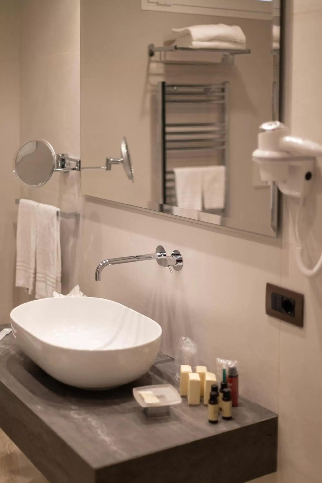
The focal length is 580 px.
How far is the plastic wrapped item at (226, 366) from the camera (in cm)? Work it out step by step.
Opposite edges: (219, 358), (219, 382)
Actual size ≈ 6.7 cm
Size in the image = 382 − 358 = 24 px
Distance = focal length × actual size / size in the image = 580 × 6.7 / 24 = 161.9 cm
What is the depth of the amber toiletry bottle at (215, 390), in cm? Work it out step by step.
Opposite edges: (217, 384), (217, 397)
Actual size ≈ 3.5 cm
Size in the image = 397 − 384 = 13 px
Distance = focal length × actual size / size in the image = 580 × 3.5 / 13 = 156.2 cm
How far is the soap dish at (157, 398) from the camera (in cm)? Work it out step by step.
Opposite edges: (136, 402), (181, 398)
Actual size ≈ 12.1 cm
Size in the image = √((181 − 136)² + (402 − 398)²) = 45 px
Distance = focal length × actual size / size in the image = 580 × 12.1 / 45 = 156.0 cm
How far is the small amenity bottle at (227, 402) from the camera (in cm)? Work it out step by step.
Opposite edges: (226, 388), (226, 419)
Actual size ≈ 8.3 cm
Size in the image = 419 − 388 = 31 px
Distance = focal length × actual size / size in the image = 580 × 8.3 / 31 = 155.3 cm
